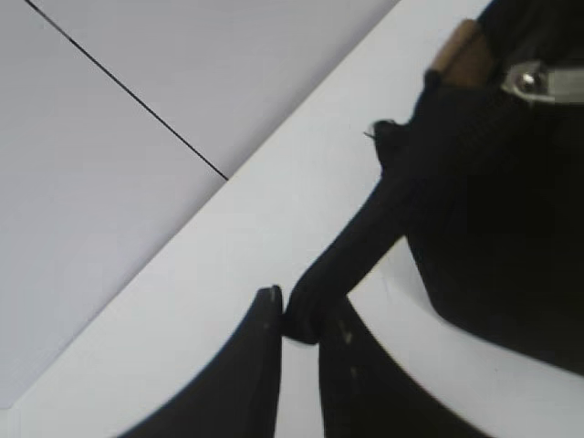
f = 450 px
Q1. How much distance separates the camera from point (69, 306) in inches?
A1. Point (69, 306) sits 18.0 in from the camera.

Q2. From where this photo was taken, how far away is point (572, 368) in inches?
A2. Along the camera's viewing axis, point (572, 368) is 9.7 in out.

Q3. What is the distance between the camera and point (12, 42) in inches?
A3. In this image, the depth of point (12, 42) is roughly 12.9 in.

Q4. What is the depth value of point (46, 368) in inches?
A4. The depth of point (46, 368) is 18.8 in.

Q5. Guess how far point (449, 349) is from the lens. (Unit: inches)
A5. From the viewpoint of this photo, point (449, 349) is 11.5 in away.

